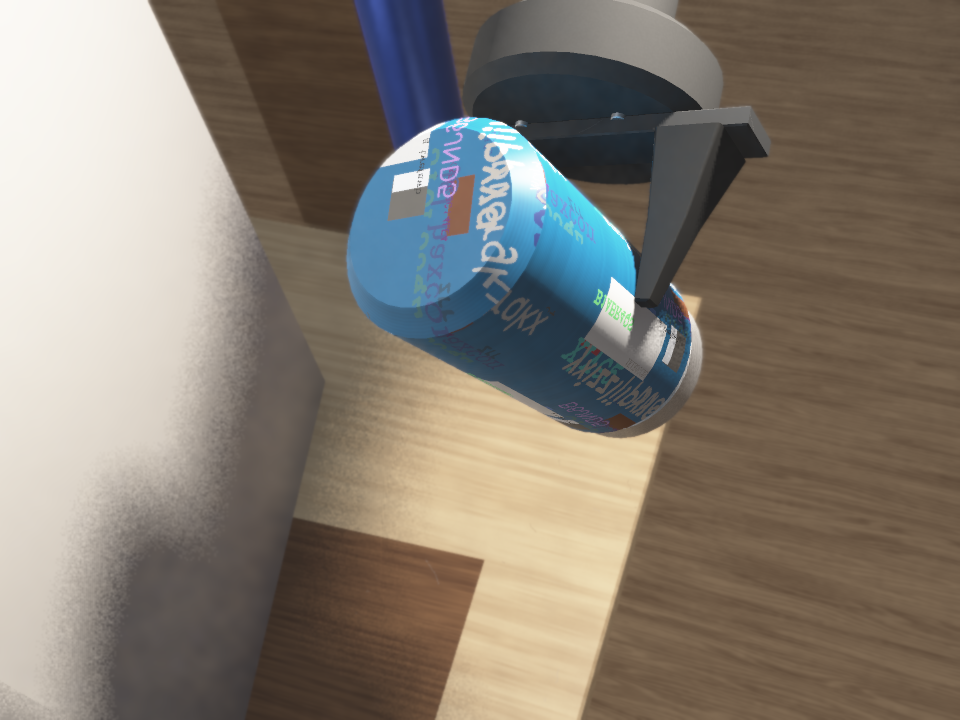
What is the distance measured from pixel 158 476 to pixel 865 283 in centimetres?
169.2

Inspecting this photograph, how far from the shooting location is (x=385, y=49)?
0.55 m

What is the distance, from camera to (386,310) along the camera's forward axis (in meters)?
0.24

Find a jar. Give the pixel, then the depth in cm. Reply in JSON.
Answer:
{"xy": [518, 282], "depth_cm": 22.7}

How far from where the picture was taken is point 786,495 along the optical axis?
1646 mm

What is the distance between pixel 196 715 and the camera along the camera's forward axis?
1.750ft

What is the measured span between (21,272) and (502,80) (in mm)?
221

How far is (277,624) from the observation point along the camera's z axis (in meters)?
0.63

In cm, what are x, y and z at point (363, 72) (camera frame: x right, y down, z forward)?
(-21.5, -53.0, 175.4)

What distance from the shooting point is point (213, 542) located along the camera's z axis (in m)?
0.55

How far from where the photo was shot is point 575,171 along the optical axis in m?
0.33

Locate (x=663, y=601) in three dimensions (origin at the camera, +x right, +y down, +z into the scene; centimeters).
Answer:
(30.2, 39.7, 156.5)

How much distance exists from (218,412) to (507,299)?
37.0cm

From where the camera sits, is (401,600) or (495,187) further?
(401,600)

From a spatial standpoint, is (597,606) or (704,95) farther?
(597,606)

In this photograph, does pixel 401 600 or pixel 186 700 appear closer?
pixel 186 700

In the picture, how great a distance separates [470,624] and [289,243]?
39.1 centimetres

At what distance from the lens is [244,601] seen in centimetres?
59.7
